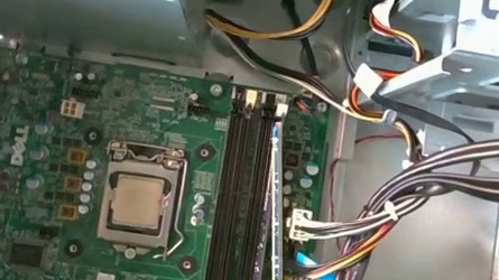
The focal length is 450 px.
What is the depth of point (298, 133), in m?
0.30
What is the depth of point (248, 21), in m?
0.32
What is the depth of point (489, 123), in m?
0.27
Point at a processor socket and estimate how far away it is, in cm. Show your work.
Position in the image: (146, 175)
Edges: (136, 247), (148, 145)
Apparent span = sqrt((148 - 136)^2 + (247 - 145)^2) = 103 px
Actual span: about 6.7 cm
Depth = focal length * actual span / apparent span = 450 * 6.7 / 103 = 29.3 cm
